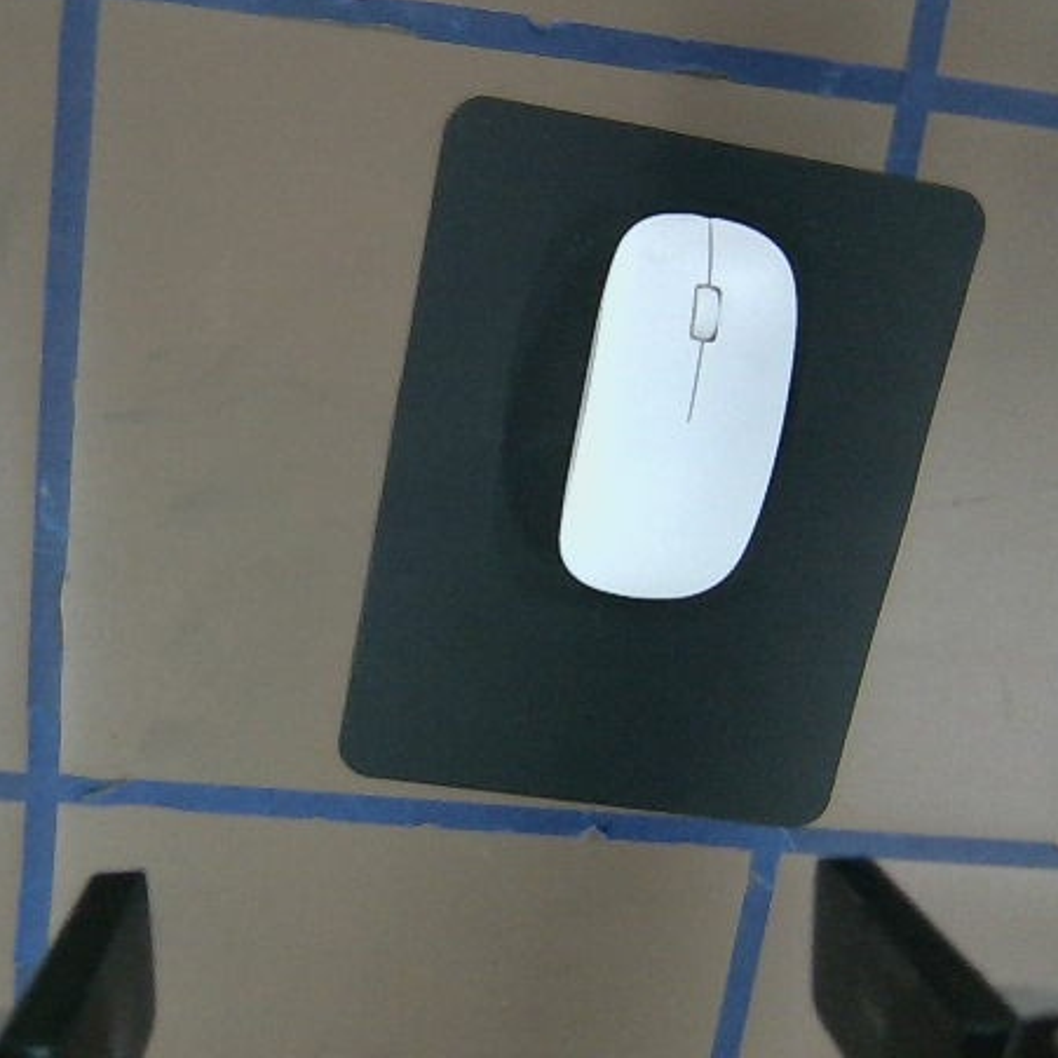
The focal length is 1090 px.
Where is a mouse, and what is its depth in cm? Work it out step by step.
Pixel: (695, 336)
Opposite edges: (648, 596), (716, 218)
Apparent span = sqrt((716 - 648)^2 + (596 - 218)^2) = 384 px
Real span: about 11.1 cm
Distance = focal length * real span / apparent span = 1090 * 11.1 / 384 = 31.5 cm
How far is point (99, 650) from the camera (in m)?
0.33
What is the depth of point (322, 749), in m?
0.34
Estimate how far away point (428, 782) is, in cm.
34.9
